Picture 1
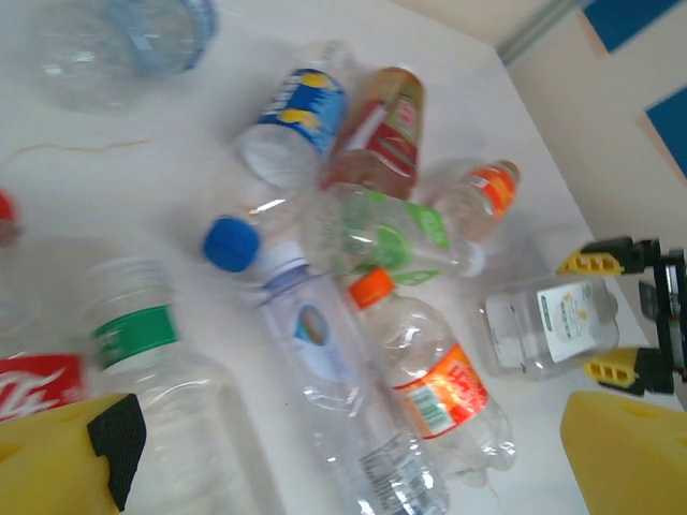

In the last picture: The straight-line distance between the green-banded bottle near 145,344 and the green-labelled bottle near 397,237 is 18 centimetres.
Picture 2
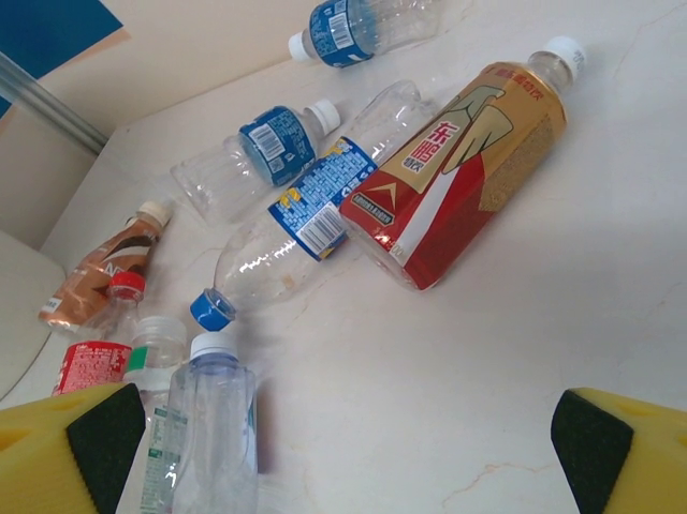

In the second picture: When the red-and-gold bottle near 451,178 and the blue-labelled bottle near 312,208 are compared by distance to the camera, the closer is the red-and-gold bottle.
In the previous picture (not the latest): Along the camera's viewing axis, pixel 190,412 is 23 centimetres out.
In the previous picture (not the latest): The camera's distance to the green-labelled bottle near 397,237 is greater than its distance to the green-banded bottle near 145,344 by 11 centimetres.
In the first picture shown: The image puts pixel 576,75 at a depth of 71 centimetres.
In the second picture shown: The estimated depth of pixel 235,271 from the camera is 30 centimetres.
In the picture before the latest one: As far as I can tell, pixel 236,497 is 22 centimetres from the camera.
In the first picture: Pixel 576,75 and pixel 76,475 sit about 85 centimetres from each other.
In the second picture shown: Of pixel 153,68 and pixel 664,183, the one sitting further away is pixel 153,68.
